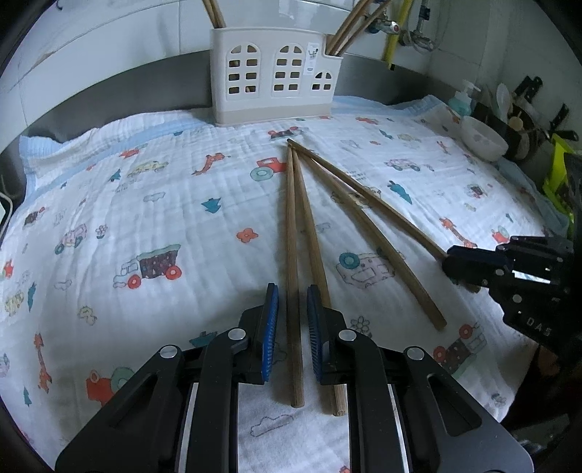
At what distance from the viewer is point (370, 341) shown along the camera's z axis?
72 mm

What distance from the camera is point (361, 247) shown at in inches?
6.02

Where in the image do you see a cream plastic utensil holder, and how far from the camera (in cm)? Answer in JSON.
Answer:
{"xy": [272, 78], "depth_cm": 24.4}

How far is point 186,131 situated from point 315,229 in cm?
24.2

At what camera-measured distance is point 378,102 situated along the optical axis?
0.440 m

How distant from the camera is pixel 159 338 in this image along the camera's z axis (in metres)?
0.100

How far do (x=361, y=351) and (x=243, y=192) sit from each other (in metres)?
0.152

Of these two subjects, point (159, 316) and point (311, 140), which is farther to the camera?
point (311, 140)

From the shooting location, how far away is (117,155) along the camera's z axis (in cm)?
22.4

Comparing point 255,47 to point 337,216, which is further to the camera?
point 255,47

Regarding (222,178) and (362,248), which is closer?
(362,248)

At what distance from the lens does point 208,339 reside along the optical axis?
105 millimetres

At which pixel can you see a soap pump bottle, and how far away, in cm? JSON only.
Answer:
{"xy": [462, 98], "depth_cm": 35.3}

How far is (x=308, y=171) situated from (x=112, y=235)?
18.8 centimetres

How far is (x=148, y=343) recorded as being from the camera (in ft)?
0.316

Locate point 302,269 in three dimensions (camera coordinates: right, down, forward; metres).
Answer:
(0.006, 0.021, 0.139)

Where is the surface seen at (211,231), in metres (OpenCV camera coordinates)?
(-0.058, -0.003, 0.153)

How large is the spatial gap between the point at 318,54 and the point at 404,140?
18.6 cm

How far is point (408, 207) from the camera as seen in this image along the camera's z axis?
188 mm

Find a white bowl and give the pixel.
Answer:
(484, 136)

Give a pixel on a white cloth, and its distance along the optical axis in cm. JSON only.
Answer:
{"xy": [152, 219], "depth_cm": 15.5}
